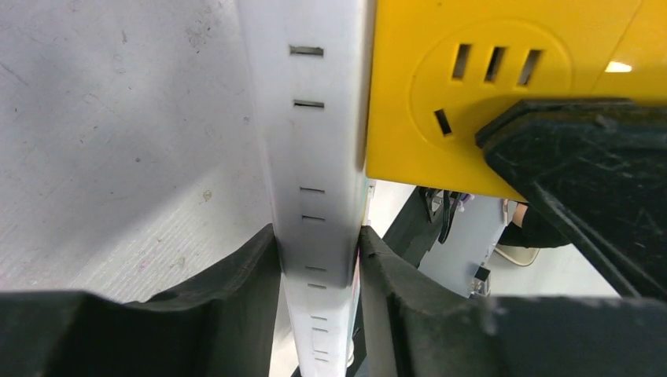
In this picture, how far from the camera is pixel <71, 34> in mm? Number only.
113
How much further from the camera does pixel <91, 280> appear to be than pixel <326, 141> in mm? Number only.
53
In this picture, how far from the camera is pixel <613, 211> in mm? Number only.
71
